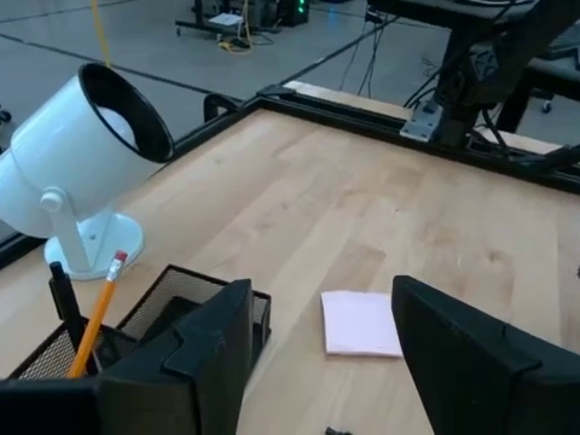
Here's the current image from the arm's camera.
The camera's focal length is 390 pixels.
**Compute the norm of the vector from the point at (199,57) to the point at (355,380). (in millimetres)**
3963

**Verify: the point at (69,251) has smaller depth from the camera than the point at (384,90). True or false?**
true

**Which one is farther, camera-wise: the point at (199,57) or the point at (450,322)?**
point at (199,57)

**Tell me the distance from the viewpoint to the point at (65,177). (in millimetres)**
327

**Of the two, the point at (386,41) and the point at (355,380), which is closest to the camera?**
point at (355,380)

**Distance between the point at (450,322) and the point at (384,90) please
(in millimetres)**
3435

